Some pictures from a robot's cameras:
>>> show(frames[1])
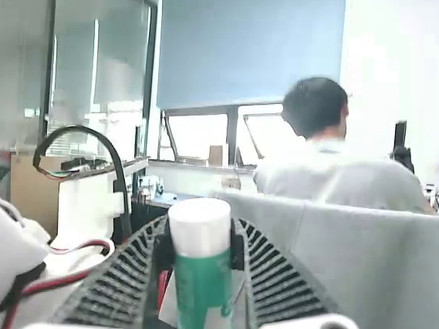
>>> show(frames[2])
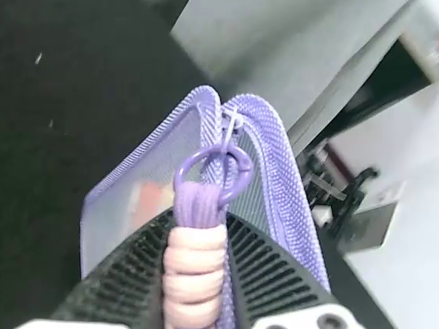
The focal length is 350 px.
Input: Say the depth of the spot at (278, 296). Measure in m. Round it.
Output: Maybe 0.1 meters.
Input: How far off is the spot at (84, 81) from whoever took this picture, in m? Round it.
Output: Maybe 0.4 meters.
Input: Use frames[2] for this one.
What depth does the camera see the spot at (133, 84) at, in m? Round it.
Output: 0.4 meters or so.
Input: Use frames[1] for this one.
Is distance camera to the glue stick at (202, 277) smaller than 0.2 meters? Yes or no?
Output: Yes
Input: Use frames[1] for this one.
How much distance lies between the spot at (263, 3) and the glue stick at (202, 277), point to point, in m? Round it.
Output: About 2.1 meters.
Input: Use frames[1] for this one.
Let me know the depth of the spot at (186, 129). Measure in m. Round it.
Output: Depth: 2.4 meters.
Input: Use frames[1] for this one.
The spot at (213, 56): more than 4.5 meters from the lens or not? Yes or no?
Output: No
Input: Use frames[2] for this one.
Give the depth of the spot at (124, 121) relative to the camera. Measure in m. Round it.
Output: Depth: 0.4 meters.
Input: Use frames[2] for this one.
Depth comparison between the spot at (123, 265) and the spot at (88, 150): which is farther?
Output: The spot at (88, 150), I'd say.
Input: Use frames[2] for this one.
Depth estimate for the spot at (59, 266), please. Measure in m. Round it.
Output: Roughly 0.3 meters.
